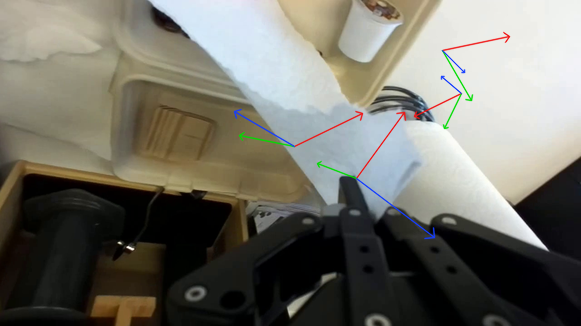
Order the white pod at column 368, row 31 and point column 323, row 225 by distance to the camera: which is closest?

Point column 323, row 225.

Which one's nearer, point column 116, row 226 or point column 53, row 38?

Point column 53, row 38.

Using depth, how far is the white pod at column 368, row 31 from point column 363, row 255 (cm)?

25.1 cm.

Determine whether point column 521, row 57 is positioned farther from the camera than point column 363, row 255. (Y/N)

Y.

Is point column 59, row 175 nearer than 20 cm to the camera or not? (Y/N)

N.

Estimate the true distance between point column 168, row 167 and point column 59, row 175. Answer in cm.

11.3 cm.

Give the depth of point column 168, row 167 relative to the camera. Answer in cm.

38.8 cm.

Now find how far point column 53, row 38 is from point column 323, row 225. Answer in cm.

28.8 cm.

